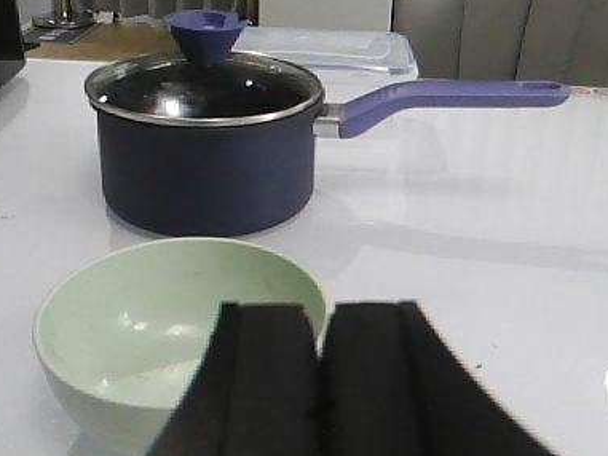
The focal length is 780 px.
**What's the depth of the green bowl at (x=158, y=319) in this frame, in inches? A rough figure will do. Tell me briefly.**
Looks like 18 inches.

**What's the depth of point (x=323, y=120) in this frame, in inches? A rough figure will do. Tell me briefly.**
Looks like 23 inches.

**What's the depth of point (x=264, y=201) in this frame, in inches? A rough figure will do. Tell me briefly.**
Looks like 22 inches.

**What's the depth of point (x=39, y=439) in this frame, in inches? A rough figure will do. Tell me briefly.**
Looks like 15 inches.

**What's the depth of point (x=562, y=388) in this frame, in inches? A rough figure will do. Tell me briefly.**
Looks like 17 inches.

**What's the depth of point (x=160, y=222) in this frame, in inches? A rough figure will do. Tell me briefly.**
Looks like 22 inches.

